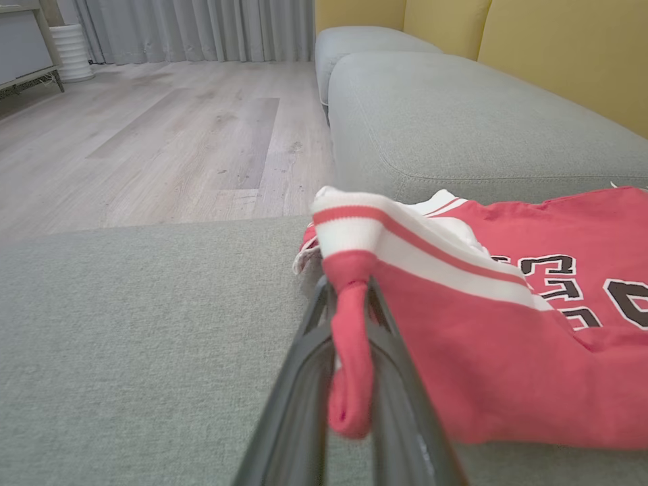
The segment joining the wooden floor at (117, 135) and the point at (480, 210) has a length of 1754 mm.
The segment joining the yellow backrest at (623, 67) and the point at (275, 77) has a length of 2371 mm.
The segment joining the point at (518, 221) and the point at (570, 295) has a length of 109 mm.
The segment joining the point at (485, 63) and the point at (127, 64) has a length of 3193 mm.
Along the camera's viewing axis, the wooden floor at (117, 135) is 1584 mm out.
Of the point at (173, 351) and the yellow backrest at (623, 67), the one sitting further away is the yellow backrest at (623, 67).
